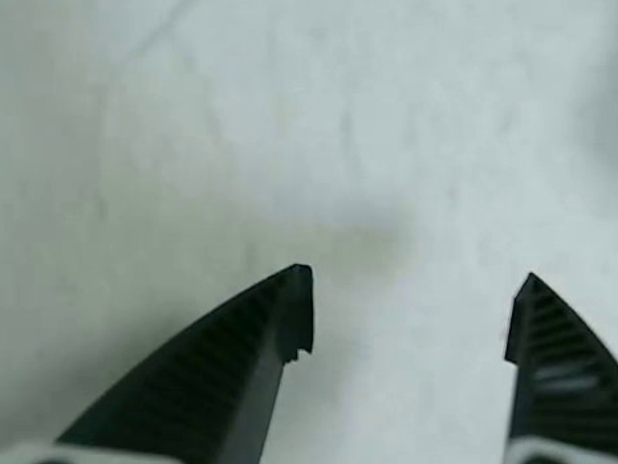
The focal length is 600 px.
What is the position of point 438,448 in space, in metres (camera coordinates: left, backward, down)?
(-0.032, -0.151, 0.054)

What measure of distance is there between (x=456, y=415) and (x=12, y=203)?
12.2cm

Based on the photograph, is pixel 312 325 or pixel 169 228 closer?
pixel 312 325

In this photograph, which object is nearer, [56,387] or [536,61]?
[56,387]

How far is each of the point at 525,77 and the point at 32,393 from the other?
0.511 ft

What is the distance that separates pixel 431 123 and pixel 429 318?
0.181ft

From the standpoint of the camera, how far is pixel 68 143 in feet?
0.51

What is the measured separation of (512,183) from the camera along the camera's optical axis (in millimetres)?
168

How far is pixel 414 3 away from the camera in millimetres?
176

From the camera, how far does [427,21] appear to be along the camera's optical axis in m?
0.17

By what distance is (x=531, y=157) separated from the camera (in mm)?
170

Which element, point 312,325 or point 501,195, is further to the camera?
point 501,195

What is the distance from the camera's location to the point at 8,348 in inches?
5.65

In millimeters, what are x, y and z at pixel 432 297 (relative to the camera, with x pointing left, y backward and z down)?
(-33, -158, 17)

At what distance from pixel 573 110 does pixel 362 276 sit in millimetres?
83

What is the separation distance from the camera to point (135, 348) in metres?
0.15

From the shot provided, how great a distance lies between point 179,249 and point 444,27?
0.332ft

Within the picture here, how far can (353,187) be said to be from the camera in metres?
0.16

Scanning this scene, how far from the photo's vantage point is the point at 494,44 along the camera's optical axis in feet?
0.58

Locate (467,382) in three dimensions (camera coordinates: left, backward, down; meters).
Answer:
(-0.041, -0.155, 0.039)

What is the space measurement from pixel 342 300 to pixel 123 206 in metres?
0.06
